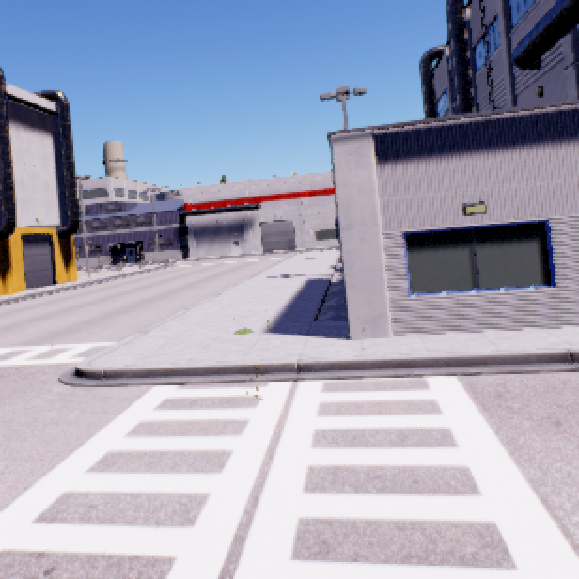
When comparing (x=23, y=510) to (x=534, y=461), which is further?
(x=534, y=461)

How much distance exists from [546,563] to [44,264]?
47936mm

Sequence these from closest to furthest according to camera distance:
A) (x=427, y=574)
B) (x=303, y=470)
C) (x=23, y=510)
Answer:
(x=427, y=574) < (x=23, y=510) < (x=303, y=470)

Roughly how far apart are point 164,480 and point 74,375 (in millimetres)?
7046

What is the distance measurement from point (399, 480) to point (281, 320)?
11.5 metres

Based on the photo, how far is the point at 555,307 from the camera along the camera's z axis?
47.7ft

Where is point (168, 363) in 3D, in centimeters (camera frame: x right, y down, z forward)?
(-278, 162, 1341)

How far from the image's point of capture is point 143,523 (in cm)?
653

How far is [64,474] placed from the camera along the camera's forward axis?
7952mm

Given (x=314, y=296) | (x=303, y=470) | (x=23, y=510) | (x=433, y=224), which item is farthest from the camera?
(x=314, y=296)

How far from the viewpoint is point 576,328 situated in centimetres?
1447

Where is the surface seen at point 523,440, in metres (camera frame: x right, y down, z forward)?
(2.91, 1.88, 8.52)

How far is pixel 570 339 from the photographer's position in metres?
13.3

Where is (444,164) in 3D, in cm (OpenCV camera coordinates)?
(347, -296, 1440)

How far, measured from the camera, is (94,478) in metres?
7.79

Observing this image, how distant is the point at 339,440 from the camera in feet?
28.9

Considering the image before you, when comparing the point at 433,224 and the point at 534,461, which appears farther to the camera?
the point at 433,224

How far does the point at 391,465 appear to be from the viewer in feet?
25.9

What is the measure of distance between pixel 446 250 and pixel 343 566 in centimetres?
1017

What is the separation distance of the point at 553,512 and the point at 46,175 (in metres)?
49.0

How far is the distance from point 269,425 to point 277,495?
8.17ft

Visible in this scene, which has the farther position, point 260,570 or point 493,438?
point 493,438

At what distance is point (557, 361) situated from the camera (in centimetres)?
1221
